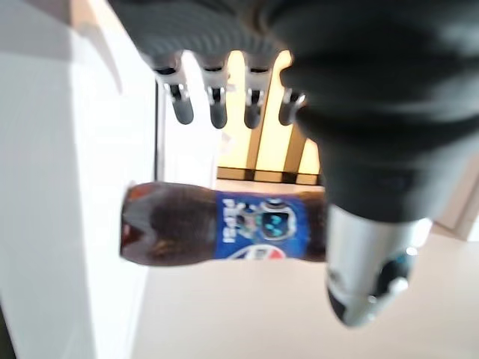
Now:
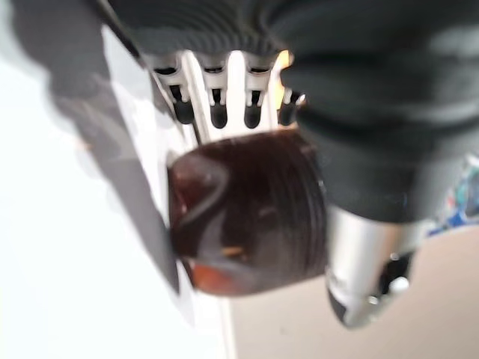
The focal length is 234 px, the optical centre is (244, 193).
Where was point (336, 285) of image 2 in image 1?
on the gripper
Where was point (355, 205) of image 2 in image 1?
on the gripper
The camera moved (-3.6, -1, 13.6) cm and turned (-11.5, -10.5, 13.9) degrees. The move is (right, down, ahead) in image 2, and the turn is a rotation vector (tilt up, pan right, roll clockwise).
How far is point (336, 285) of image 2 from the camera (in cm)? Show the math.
In image 1: it moves with the camera, so can't triangulate
Depth ≈ 8.2 cm
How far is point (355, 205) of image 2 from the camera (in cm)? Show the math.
In image 1: it moves with the camera, so can't triangulate
Depth ≈ 6.4 cm
